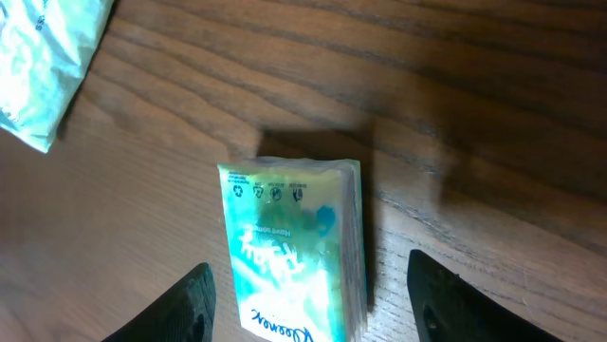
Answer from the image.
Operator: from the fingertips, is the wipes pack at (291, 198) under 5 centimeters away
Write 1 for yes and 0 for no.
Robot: 1
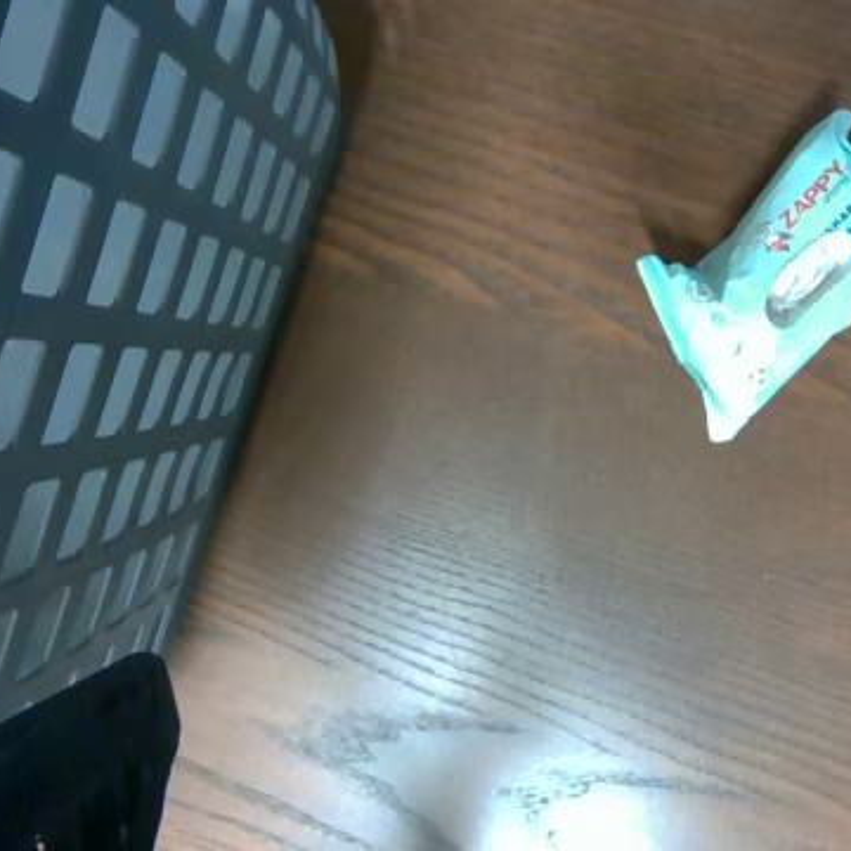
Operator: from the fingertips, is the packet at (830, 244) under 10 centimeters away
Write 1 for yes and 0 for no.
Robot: 0
